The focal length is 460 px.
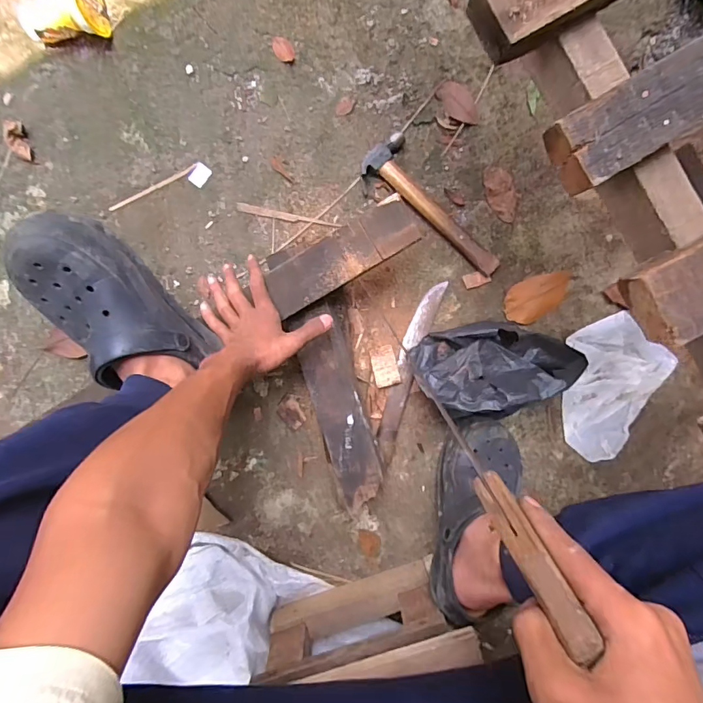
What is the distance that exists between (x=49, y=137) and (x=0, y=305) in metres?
0.26

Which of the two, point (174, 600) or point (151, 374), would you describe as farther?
point (174, 600)

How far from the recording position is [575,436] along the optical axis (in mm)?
710

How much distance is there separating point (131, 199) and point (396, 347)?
44.8 cm

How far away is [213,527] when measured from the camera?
2.304 ft

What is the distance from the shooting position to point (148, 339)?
47.8 cm

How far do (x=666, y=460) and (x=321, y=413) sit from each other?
0.55 meters

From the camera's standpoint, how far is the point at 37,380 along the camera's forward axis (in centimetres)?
69.7

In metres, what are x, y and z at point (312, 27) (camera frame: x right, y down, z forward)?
(-0.055, -0.459, 0.649)

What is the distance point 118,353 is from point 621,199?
501 mm

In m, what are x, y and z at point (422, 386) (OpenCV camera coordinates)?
(0.097, 0.047, 0.627)

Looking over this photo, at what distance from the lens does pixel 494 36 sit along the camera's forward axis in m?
0.36

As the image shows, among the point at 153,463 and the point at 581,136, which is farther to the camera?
the point at 581,136

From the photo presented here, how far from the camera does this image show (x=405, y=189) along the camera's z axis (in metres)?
0.66

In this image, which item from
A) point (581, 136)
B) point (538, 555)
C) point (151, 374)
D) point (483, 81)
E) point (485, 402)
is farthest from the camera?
point (483, 81)

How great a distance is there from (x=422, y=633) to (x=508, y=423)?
0.32 m

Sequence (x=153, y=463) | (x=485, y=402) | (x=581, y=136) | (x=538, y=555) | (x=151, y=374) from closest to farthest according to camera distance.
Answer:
(x=538, y=555) < (x=153, y=463) < (x=581, y=136) < (x=151, y=374) < (x=485, y=402)

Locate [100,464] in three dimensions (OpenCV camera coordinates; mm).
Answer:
(-149, 67, 275)

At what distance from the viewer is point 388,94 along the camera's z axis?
0.67 m

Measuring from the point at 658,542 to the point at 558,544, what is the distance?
0.21 m

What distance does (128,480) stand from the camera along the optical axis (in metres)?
0.27

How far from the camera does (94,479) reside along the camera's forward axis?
266 mm

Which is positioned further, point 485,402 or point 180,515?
point 485,402
